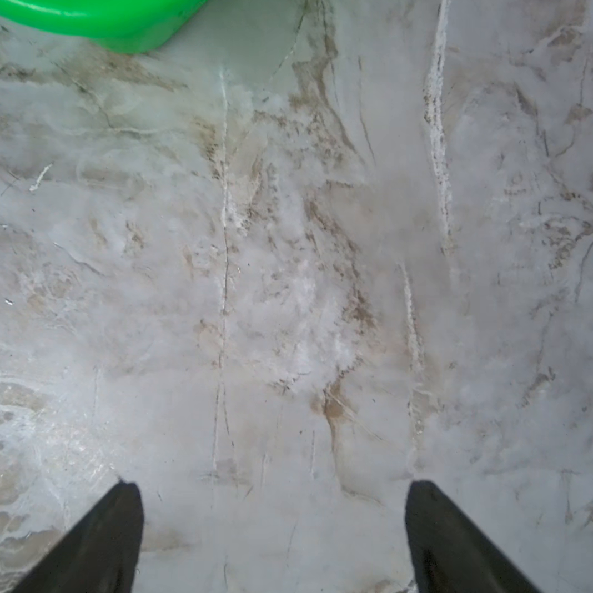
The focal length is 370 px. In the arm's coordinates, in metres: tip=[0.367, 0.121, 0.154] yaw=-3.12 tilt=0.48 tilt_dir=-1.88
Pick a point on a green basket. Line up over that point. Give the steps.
Green basket: at (126, 9)
Where the gripper would land: (241, 373)
Gap right in the picture ≈ -0.046 m
Gap up in the picture ≈ 0.137 m
Picture right, in the arm's axes = (cos(yaw), sin(yaw)) = (cos(-3.12), sin(-3.12)) = (-1.000, -0.022)
Picture up, in the arm's axes = (-sin(yaw), cos(yaw)) = (0.022, -1.000)
Move = gap right × picture right + gap up × picture up = -0.046 × (-1.000, -0.022) + 0.137 × (0.022, -1.000) = (0.049, -0.136) m
Goal = tip + move = (0.367, 0.121) + (0.049, -0.136) = (0.416, -0.015) m
Length of the move = √(0.049² + (-0.136)²) = 0.145 m
Lined up before the move (within 0.02 m)? 0.145 ≥ 0.02, so no
